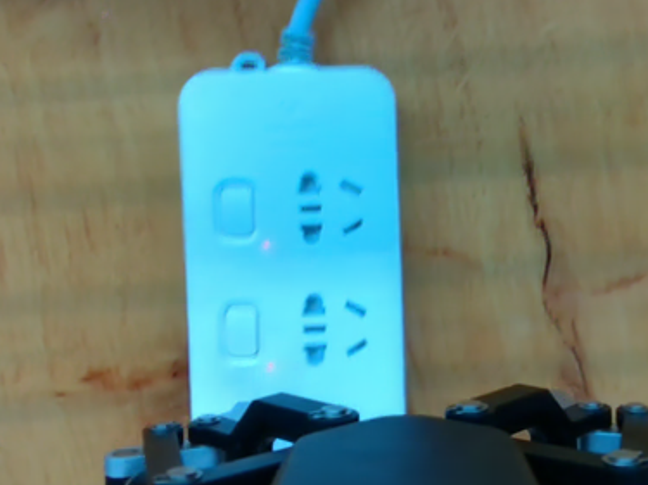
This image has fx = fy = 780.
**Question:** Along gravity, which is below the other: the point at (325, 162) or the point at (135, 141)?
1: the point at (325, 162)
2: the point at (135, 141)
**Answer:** 2

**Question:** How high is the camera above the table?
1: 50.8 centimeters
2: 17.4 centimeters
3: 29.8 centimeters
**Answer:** 3

